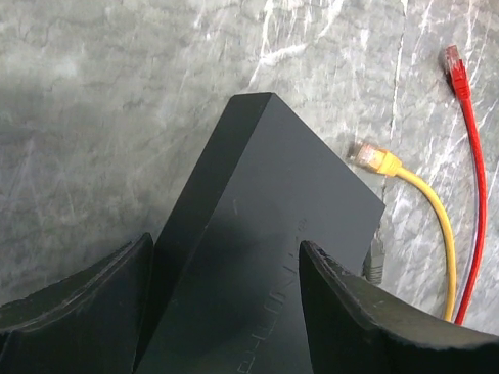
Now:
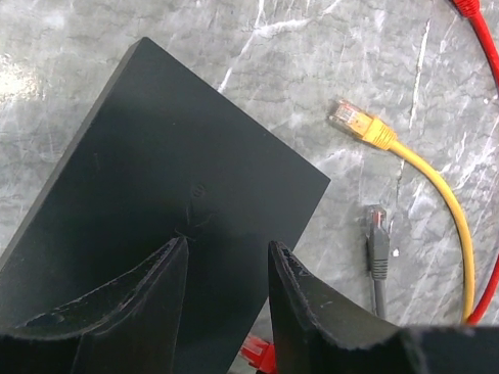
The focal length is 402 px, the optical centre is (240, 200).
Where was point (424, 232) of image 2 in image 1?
[404, 232]
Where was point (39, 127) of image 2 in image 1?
[57, 188]
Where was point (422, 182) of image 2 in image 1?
[401, 187]
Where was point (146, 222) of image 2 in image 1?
moved
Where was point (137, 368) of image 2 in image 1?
on the gripper
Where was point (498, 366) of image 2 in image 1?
on the gripper
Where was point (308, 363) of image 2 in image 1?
on the gripper
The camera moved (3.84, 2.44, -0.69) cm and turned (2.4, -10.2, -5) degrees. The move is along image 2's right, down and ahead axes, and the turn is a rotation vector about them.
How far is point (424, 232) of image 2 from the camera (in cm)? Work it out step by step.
Same point in image 1: (404, 232)
Lens distortion: small
Without the rotation = (404, 232) rotated by (-2.4, 10.2, 5) degrees = (491, 272)
Parallax in x = 491 - 424 = 67 px
Pixels from centre = 491 - 240 = 251 px
Depth = (focal length × move right - pixels from centre × move ahead) / parallax = (402 × 3.84 - 251 × (-0.69)) / 67 = (1543.68 - (-173.19)) / 67 = 1716.87 / 67 = 25.6 cm
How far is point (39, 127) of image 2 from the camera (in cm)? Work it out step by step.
Same point in image 1: (57, 188)
Lens distortion: small
Without the rotation = (57, 188) rotated by (-2.4, 10.2, 5) degrees = (139, 193)
Parallax in x = 139 - 39 = 100 px
Pixels from centre = 139 - 240 = -101 px
Depth = (focal length × move right - pixels from centre × move ahead) / parallax = (402 × 3.84 - (-101) × (-0.69)) / 100 = (1543.68 - 69.69) / 100 = 1473.99 / 100 = 14.7 cm
